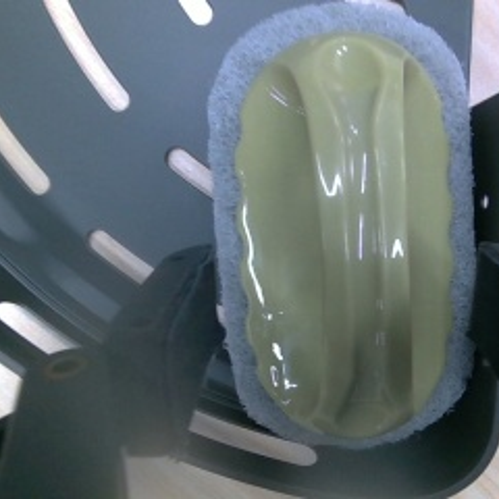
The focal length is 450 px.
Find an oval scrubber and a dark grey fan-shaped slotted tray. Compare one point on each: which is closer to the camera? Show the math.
Oval scrubber: pixel (344, 208), depth ≈ 9.1 cm
Dark grey fan-shaped slotted tray: pixel (21, 63), depth ≈ 15.1 cm
Comparison: 9.1 < 15.1
Closer to the camera: oval scrubber
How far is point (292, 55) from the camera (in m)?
0.095
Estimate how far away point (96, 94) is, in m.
0.153
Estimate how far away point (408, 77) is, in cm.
9.9
